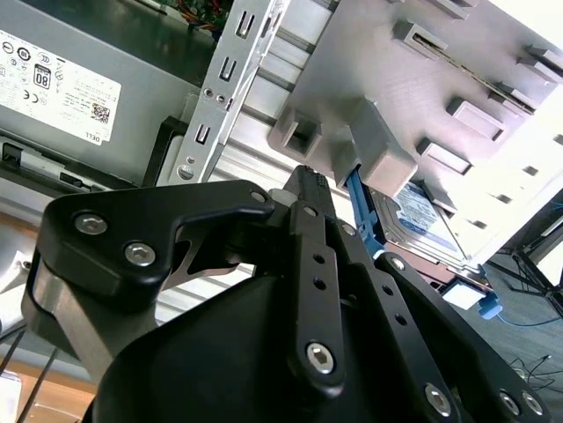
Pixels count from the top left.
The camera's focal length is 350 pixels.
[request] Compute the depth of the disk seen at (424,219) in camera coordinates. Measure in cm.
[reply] 30.1
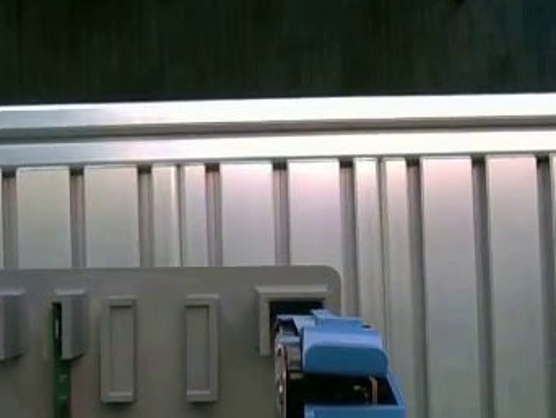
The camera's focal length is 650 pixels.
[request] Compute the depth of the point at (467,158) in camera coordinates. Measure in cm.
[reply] 38.7
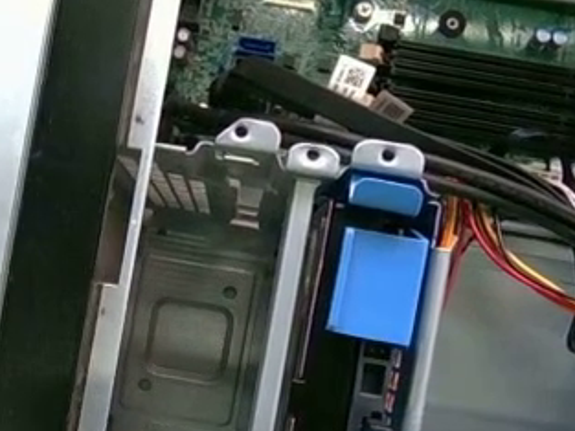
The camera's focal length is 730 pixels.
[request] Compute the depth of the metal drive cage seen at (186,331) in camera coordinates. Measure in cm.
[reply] 32.7
